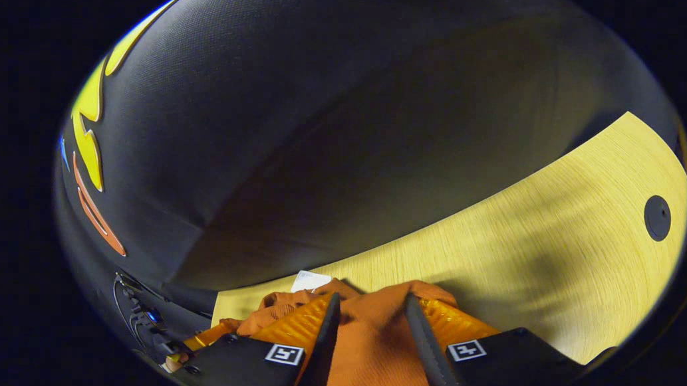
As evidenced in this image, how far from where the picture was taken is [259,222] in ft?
0.54

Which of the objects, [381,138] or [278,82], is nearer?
[278,82]

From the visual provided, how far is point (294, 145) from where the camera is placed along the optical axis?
0.11 m

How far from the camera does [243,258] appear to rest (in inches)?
8.96

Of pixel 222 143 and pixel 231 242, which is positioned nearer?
pixel 222 143

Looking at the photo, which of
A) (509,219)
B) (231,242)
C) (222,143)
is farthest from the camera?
(231,242)

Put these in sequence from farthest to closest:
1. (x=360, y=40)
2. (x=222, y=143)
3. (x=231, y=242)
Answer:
1. (x=231, y=242)
2. (x=222, y=143)
3. (x=360, y=40)

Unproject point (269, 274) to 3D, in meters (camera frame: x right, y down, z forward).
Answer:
(-0.123, 0.147, 0.308)

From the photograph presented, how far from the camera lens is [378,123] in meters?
0.10

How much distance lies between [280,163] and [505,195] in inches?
8.21

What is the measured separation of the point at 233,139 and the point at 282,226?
3.90 inches

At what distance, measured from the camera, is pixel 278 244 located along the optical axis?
20.7 cm

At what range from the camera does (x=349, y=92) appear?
8.6 cm

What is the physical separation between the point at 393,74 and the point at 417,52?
0.02 metres

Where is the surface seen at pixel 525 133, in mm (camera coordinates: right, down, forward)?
(134, -53, 111)

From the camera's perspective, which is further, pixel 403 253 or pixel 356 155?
pixel 403 253

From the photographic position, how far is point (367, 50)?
7.0 centimetres

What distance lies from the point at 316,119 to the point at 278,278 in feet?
1.09

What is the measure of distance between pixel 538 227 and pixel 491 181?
0.07 meters

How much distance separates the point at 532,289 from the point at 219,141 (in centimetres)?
24.2

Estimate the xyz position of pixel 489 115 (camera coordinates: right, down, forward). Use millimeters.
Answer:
(86, -55, 99)

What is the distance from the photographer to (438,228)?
20.9 centimetres

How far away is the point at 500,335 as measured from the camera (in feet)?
0.16
